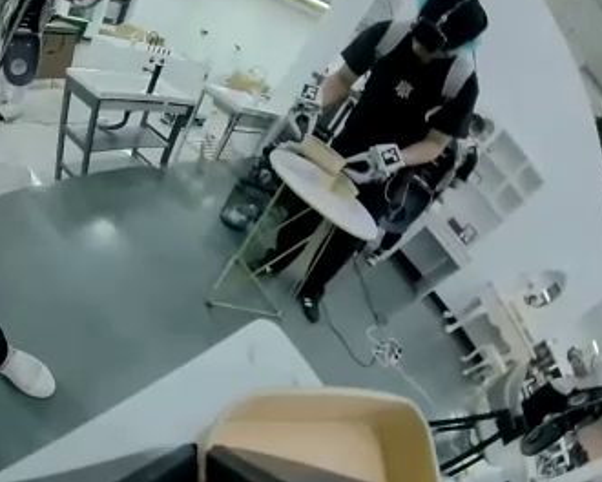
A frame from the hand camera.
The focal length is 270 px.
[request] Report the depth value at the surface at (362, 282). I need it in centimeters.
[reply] 253.8 cm
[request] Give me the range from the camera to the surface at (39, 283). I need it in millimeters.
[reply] 710 mm
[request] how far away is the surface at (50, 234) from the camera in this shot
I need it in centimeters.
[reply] 87.7 cm
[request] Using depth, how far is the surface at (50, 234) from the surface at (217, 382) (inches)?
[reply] 48.1 in
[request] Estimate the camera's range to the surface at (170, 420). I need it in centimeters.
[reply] 15.1 cm
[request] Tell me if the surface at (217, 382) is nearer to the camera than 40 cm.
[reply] Yep
